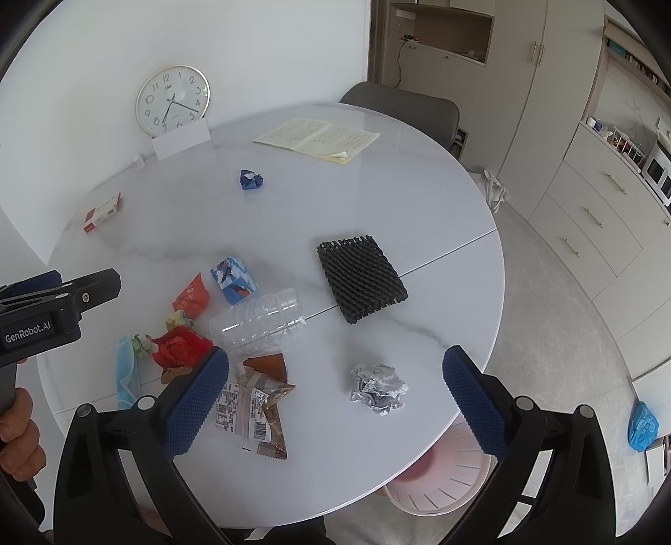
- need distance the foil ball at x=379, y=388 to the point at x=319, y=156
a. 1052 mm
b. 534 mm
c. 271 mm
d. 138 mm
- b.
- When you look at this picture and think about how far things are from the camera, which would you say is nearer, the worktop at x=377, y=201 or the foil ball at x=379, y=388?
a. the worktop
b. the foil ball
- b.
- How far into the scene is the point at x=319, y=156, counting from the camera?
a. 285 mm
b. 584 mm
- b.
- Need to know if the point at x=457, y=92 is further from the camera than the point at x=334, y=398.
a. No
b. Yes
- b.
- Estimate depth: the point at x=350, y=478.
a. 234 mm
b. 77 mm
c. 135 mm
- a.
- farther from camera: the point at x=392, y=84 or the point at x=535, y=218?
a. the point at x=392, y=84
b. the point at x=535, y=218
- a.
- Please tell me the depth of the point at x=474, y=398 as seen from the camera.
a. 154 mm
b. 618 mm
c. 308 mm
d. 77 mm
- d.
